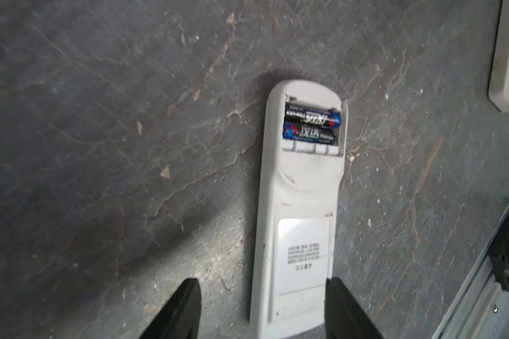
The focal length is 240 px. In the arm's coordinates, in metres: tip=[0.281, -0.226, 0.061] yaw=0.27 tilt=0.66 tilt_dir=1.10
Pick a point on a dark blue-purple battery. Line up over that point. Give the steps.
Dark blue-purple battery: pixel (297, 131)
Where the gripper would land: (217, 251)
Error right in the image ≈ 0.044 m
Error up in the image ≈ 0.066 m
Image right, in the arm's axes = (cos(yaw), sin(yaw)) = (cos(0.27), sin(0.27)) = (0.964, 0.267)
Image up, in the arm's axes = (-sin(yaw), cos(yaw)) = (-0.267, 0.964)
Move = error right · image right + error up · image up = 0.044 · (0.964, 0.267) + 0.066 · (-0.267, 0.964) = (0.025, 0.075) m
New position = tip + move = (0.281, -0.226) + (0.025, 0.075) = (0.306, -0.151) m
Length of the move = √(0.025² + 0.075²) = 0.079 m
Already lined up (within 0.02 m)? 0.079 ≥ 0.02, so no
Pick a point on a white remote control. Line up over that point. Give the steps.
White remote control: pixel (302, 170)
Where the gripper would land: (217, 251)
Error right in the image ≈ 0.047 m
Error up in the image ≈ 0.044 m
Image right, in the arm's axes = (cos(yaw), sin(yaw)) = (cos(0.27), sin(0.27)) = (0.964, 0.267)
Image up, in the arm's axes = (-sin(yaw), cos(yaw)) = (-0.267, 0.964)
Move = error right · image right + error up · image up = 0.047 · (0.964, 0.267) + 0.044 · (-0.267, 0.964) = (0.034, 0.055) m
New position = tip + move = (0.281, -0.226) + (0.034, 0.055) = (0.315, -0.171) m
Length of the move = √(0.034² + 0.055²) = 0.065 m
Already lined up (within 0.02 m)? 0.065 ≥ 0.02, so no
